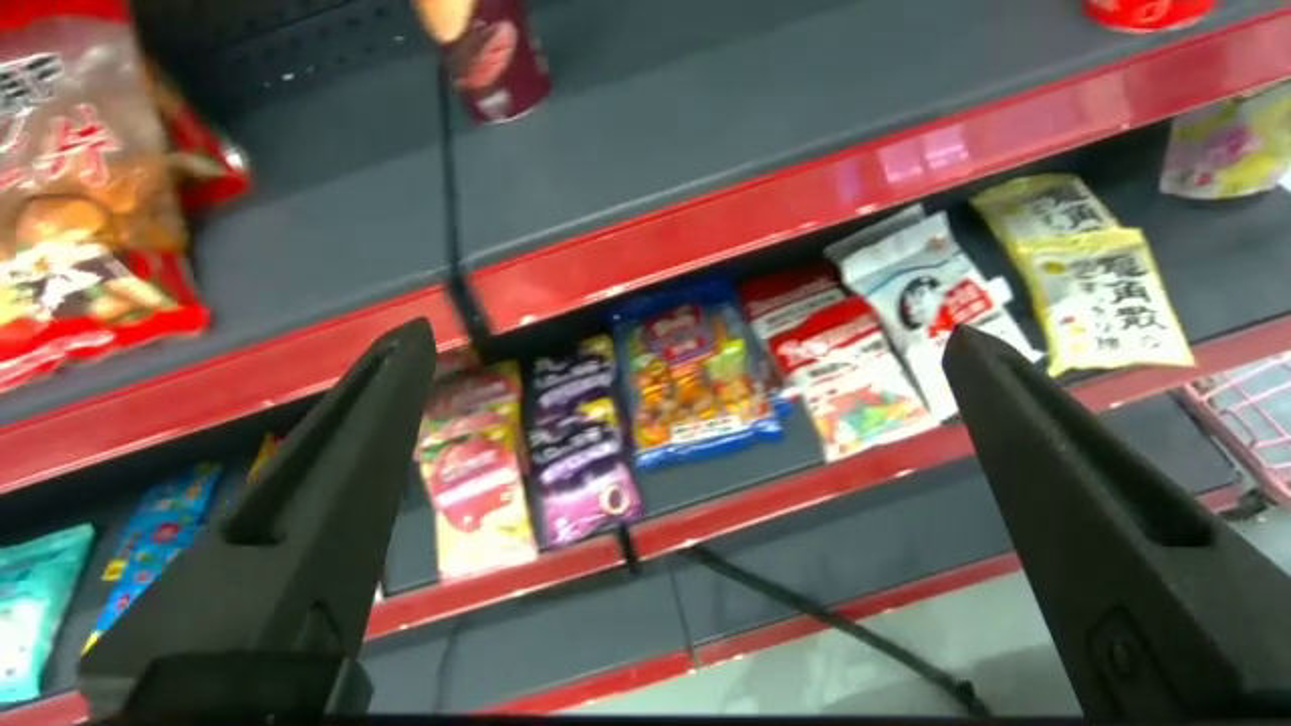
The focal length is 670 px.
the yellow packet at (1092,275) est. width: 5 in
